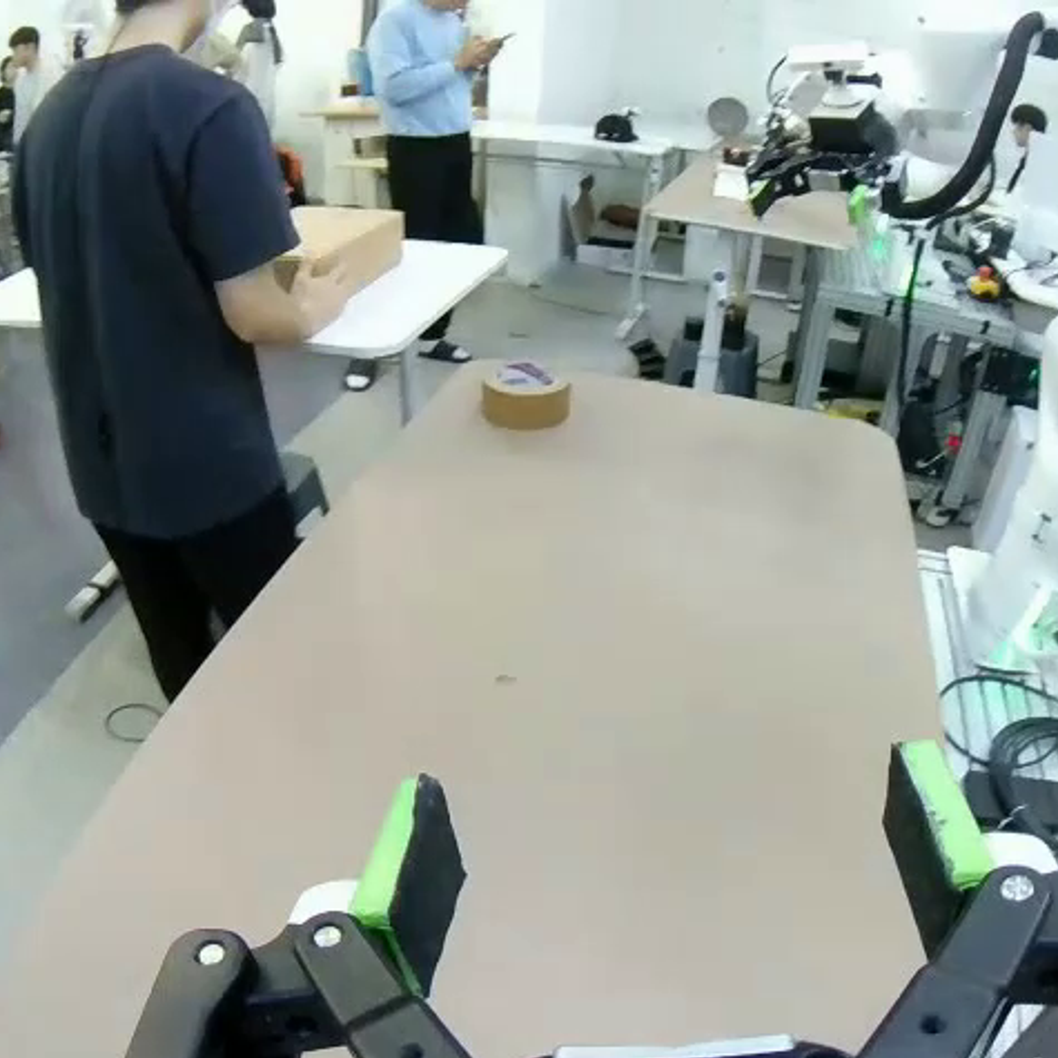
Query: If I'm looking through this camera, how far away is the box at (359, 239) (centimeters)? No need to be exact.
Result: About 130 centimeters.
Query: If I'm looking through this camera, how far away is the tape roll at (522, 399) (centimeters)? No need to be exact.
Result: About 93 centimeters.
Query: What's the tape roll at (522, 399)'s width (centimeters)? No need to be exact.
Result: Something like 10 centimeters.
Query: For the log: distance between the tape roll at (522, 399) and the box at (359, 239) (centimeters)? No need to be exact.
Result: Roughly 62 centimeters in a straight line.
